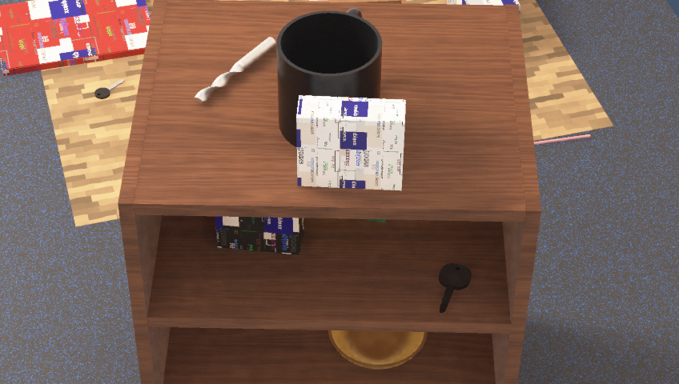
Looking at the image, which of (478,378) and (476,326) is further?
(478,378)

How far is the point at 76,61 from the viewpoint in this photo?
76.89 inches

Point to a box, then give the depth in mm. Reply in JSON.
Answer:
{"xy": [350, 142], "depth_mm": 1166}

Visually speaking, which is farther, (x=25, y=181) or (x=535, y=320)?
(x=25, y=181)

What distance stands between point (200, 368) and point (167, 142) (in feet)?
0.874

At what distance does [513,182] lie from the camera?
120.6cm

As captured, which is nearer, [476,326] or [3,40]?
[476,326]

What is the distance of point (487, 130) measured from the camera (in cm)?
125.2

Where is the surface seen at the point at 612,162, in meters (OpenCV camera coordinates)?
(0.328, -0.036, 1.832)

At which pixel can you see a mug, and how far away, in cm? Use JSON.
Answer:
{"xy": [326, 54], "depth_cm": 125.8}

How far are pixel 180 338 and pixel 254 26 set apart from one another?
1.005ft

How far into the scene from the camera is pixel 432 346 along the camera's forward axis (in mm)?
1430

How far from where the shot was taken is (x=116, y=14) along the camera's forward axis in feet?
6.622

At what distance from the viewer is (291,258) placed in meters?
1.328

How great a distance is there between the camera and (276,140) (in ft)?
4.070

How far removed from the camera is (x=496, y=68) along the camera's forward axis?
131.0cm

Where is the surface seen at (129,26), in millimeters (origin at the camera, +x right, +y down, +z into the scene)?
(-276, -218, 2000)

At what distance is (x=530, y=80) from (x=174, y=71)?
2.446 ft

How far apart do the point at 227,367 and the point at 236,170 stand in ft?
0.875
